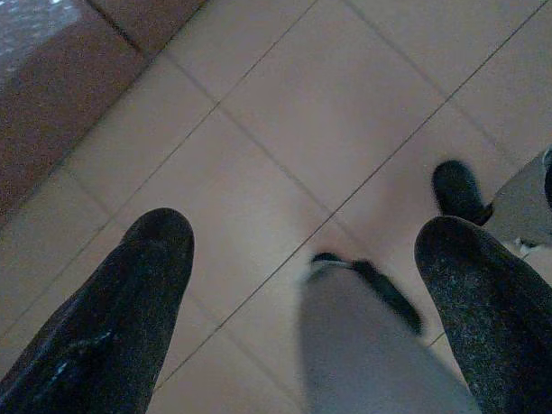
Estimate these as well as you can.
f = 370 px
### Find the distance between point (246, 38) and the camera. Answer in cm. Leave out the unit.
65.0

### Checking: how far is point (311, 8) from my camera right now, in cm? Leave out the unit.
63.5

### Compute the norm of the vector from point (321, 225) to point (548, 295). Answer in cm. Leave out the unit.
59.0

### Of point (321, 225) and point (548, 295), which is a longer way from the camera?
point (321, 225)

